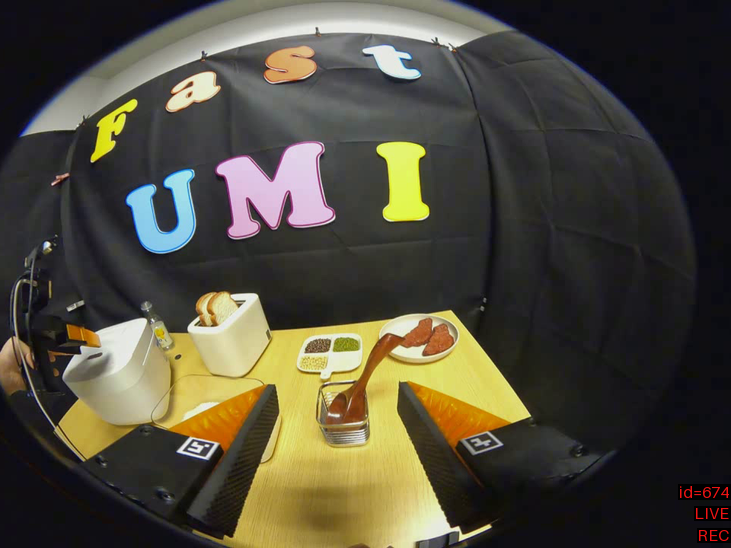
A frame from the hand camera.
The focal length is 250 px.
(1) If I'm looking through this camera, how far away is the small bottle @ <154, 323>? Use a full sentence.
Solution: Relative to the camera, the small bottle @ <154, 323> sits at a depth of 55 cm.
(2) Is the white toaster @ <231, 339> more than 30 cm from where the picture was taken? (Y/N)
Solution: Y
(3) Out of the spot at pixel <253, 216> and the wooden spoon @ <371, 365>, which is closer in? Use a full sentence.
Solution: When the spot at pixel <253, 216> and the wooden spoon @ <371, 365> are compared by distance to the camera, the closer is the wooden spoon @ <371, 365>.
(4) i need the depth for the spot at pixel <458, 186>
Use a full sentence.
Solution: The spot at pixel <458, 186> lies at roughly 77 cm from the camera.
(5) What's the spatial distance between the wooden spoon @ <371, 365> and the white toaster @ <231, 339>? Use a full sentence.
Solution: In the real scene, the wooden spoon @ <371, 365> and the white toaster @ <231, 339> are separated by 34 cm, point to point.
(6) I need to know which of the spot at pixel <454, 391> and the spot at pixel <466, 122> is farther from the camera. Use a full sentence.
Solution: Of the spot at pixel <454, 391> and the spot at pixel <466, 122>, the one with the larger depth is the spot at pixel <466, 122>.
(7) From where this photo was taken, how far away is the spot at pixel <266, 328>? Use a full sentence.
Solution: In camera coordinates, the spot at pixel <266, 328> has a depth of 64 cm.
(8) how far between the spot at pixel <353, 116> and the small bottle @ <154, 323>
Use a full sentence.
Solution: From the spot at pixel <353, 116> to the small bottle @ <154, 323> it is 101 cm.
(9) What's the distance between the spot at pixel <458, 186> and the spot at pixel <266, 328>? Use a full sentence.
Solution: The actual distance between the spot at pixel <458, 186> and the spot at pixel <266, 328> is close to 82 cm.
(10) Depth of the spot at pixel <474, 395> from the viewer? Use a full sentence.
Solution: The camera is separated from the spot at pixel <474, 395> by 38 cm.
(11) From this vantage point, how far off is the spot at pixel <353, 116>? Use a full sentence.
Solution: The spot at pixel <353, 116> has a depth from the camera of 65 cm.
